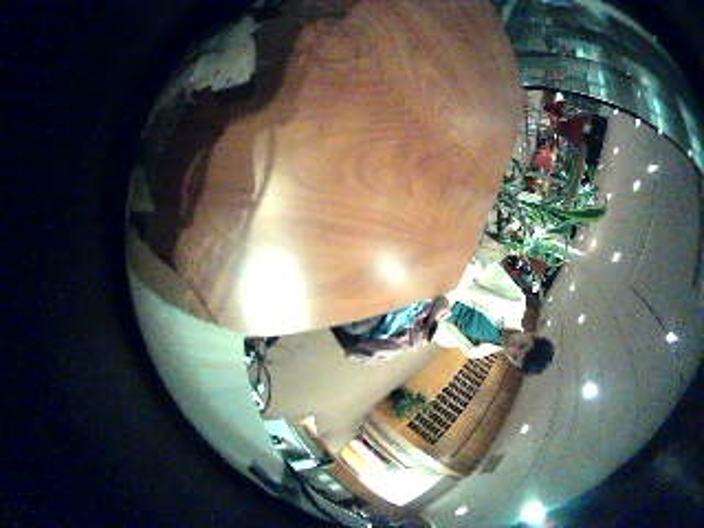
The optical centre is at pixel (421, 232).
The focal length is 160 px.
camera-to-spot at pixel column 388, row 322 distance: 20 inches.
the spot at pixel column 430, row 183 camera range: 8 inches.
depth of the spot at pixel column 568, row 212: 18 inches.
larger camera distance the spot at pixel column 289, row 234 or the spot at pixel column 390, row 152: The spot at pixel column 390, row 152.
the spot at pixel column 359, row 207 depth: 5 inches.
camera range to the spot at pixel column 313, row 295: 5 inches.
